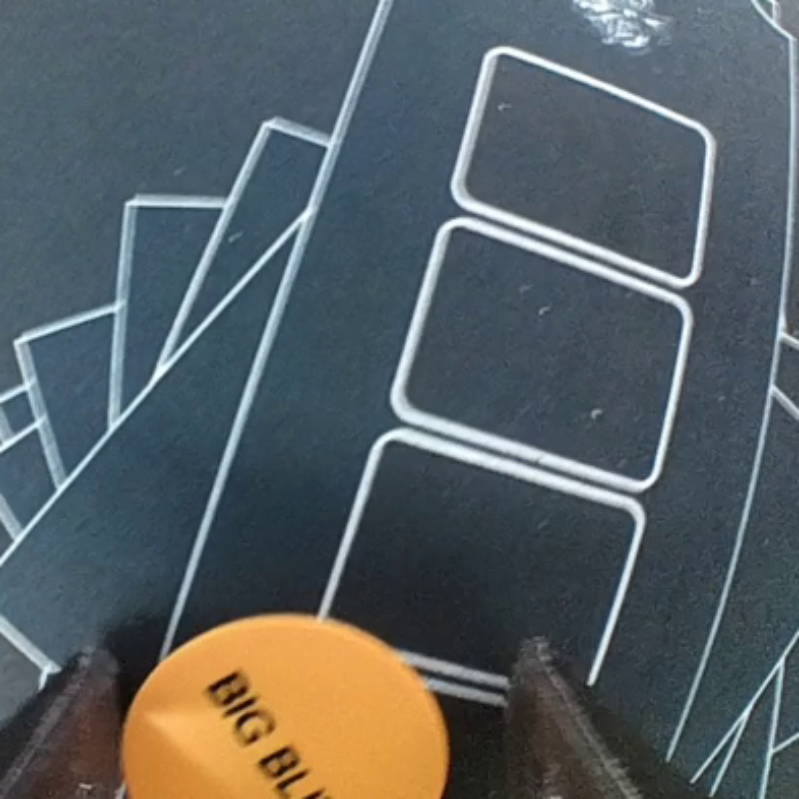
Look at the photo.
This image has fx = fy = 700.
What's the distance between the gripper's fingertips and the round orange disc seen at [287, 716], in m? 0.01m
